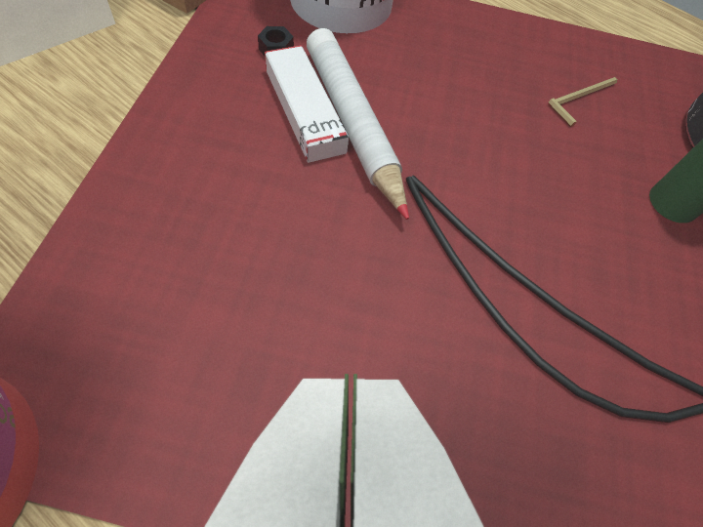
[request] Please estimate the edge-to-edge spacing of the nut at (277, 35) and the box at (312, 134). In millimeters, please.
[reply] 5 mm.
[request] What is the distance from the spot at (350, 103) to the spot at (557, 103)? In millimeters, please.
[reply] 113 mm.
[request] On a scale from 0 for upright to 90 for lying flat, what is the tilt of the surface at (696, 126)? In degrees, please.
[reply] 0 degrees.
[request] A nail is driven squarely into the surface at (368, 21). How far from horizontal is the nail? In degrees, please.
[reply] 0 degrees.
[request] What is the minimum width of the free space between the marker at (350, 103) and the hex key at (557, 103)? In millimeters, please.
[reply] 98 mm.
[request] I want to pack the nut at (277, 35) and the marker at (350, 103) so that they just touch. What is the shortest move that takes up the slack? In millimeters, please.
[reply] 8 mm.
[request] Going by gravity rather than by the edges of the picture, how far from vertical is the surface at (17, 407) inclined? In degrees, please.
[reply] 0 degrees.
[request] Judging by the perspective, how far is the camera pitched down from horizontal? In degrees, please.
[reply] 60 degrees.
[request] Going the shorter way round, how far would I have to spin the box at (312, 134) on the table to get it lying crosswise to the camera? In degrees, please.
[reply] 68 degrees.
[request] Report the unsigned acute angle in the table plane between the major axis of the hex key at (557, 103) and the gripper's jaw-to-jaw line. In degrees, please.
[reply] 30 degrees.
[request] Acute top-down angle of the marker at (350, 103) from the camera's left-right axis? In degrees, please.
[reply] 70 degrees.
